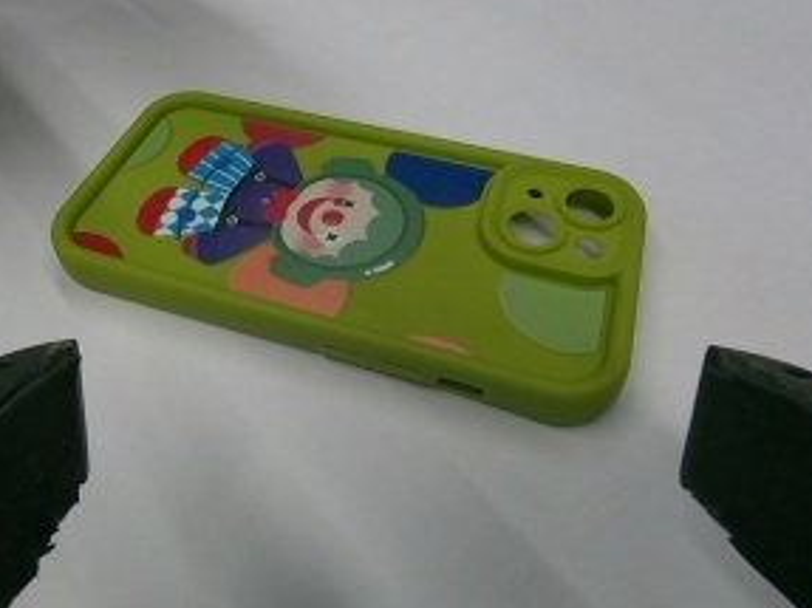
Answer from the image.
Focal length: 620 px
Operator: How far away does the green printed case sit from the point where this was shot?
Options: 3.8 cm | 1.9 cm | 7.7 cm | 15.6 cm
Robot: 15.6 cm
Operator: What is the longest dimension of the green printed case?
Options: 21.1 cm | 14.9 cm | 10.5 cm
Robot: 14.9 cm
